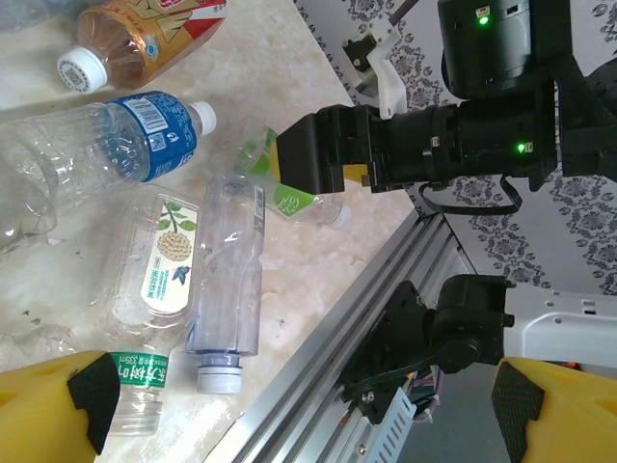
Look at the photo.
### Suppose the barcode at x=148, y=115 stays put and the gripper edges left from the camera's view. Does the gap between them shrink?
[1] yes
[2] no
1

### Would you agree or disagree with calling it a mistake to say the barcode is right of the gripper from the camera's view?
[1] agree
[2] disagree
1

